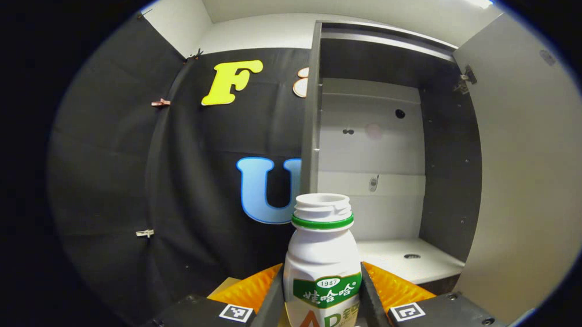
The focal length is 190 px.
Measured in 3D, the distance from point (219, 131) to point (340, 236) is eighty-one centimetres.
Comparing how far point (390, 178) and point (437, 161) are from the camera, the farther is point (390, 178).
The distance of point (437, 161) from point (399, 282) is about fifty-one centimetres.
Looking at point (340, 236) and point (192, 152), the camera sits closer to point (340, 236).
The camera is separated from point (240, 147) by seventy-eight centimetres.
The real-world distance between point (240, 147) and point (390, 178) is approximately sixty-one centimetres.
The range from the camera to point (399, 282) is eight centimetres.
